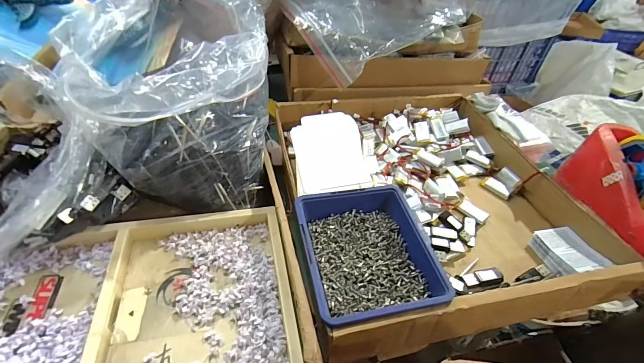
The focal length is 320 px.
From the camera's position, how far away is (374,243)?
352 mm

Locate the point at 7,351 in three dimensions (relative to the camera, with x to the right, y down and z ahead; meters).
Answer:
(-0.251, 0.135, 0.258)

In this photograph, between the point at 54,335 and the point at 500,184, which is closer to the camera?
the point at 54,335

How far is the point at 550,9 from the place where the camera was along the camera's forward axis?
1390 mm

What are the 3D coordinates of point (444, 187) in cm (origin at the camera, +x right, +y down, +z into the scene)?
(17.0, 0.8, 45.0)

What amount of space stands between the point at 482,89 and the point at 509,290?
1.510 feet

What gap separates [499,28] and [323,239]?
139.3 cm

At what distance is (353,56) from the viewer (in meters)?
0.486

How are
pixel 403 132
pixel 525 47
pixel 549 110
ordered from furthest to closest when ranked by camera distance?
1. pixel 525 47
2. pixel 549 110
3. pixel 403 132

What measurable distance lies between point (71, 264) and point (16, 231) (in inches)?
2.21

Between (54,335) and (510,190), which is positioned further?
(510,190)

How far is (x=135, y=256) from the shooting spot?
343 millimetres

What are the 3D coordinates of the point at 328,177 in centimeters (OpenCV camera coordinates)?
(0.9, -0.5, 43.4)

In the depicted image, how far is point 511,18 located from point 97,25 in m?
1.494

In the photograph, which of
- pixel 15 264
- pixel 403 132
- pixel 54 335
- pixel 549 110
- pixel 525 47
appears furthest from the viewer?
pixel 525 47

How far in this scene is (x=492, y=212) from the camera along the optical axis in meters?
0.450

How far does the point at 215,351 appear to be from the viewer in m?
0.279

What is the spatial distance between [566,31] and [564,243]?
245.5 cm

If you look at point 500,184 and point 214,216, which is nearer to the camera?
point 214,216

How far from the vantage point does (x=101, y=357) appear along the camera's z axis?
258mm

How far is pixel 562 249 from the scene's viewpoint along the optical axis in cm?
38.4

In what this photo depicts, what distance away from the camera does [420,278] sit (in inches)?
12.36

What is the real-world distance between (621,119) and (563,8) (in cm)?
65.4
